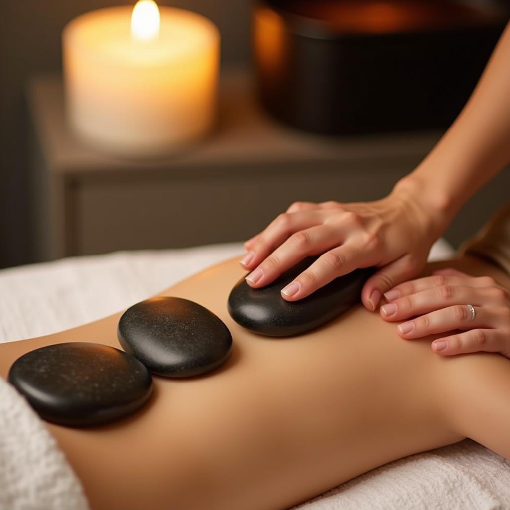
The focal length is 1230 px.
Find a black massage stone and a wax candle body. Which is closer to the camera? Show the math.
Black massage stone: at (81, 382), depth ≈ 77.1 cm
Wax candle body: at (141, 80), depth ≈ 135.1 cm
Compare the depths: 77.1 < 135.1
Closer: black massage stone
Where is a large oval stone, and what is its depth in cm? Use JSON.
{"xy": [293, 313], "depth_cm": 85.2}
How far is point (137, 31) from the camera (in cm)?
136.4
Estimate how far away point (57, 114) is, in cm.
149.1
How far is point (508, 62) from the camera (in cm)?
100.3
